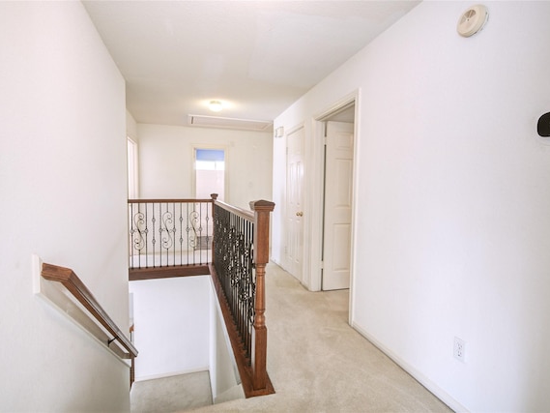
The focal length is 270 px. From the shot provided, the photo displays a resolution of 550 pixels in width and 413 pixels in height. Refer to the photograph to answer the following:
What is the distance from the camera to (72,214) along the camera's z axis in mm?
1635

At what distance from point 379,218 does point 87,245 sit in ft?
7.06

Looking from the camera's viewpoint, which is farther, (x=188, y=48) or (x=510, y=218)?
(x=188, y=48)

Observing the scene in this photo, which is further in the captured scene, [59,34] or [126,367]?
[126,367]

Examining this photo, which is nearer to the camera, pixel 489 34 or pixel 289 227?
pixel 489 34

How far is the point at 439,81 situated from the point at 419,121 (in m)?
0.24

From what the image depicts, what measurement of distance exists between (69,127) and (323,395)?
2.22m

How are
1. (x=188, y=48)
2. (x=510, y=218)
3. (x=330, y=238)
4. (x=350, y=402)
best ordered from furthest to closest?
(x=330, y=238), (x=188, y=48), (x=350, y=402), (x=510, y=218)

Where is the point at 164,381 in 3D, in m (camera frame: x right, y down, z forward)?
(-1.76, 2.79, 4.34)

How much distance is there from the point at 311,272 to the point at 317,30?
2.41 m

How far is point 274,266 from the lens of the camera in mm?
4321

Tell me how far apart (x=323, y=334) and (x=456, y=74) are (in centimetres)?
205

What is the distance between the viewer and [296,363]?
1941 millimetres

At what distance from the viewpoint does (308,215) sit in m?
3.29

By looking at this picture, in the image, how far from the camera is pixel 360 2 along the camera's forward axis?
5.79ft

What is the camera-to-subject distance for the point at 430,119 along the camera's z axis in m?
1.70

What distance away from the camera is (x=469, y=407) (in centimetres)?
147

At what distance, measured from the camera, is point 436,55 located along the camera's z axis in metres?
1.65

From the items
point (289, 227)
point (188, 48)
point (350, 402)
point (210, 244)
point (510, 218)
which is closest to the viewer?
point (510, 218)

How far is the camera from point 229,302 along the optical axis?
2615mm

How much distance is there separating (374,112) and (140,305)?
14.1 ft

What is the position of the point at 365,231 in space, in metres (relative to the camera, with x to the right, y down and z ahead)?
(0.76, 0.21, 2.32)

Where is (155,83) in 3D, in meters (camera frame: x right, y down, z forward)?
(-1.42, -1.45, 3.21)
